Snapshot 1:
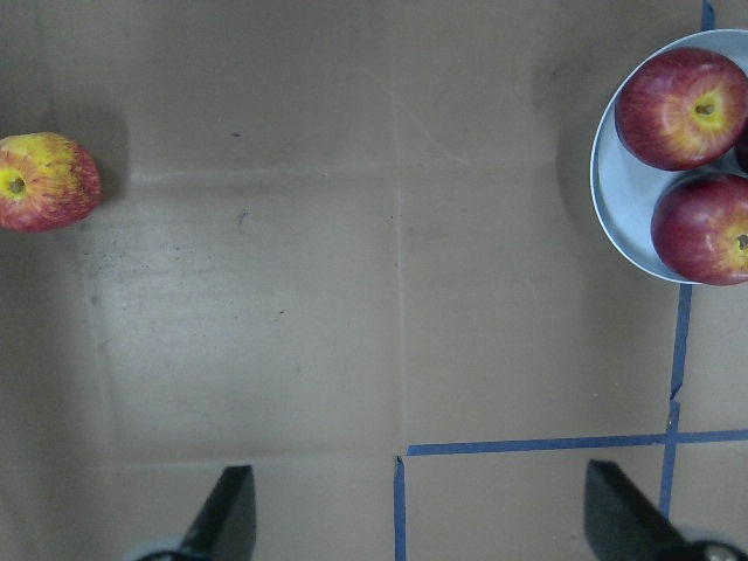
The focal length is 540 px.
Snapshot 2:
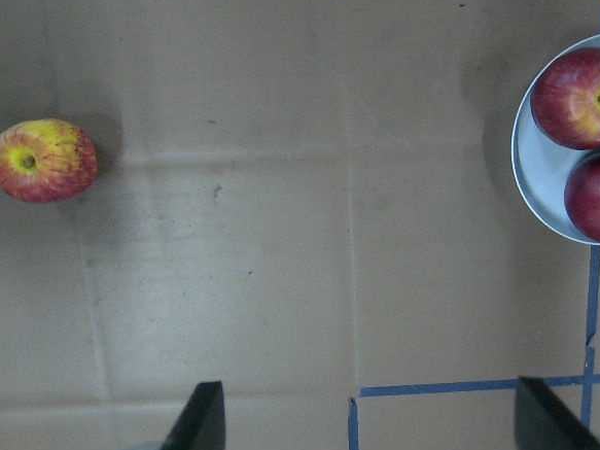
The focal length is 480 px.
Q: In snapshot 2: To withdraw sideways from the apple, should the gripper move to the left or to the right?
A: right
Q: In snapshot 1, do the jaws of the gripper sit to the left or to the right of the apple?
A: left
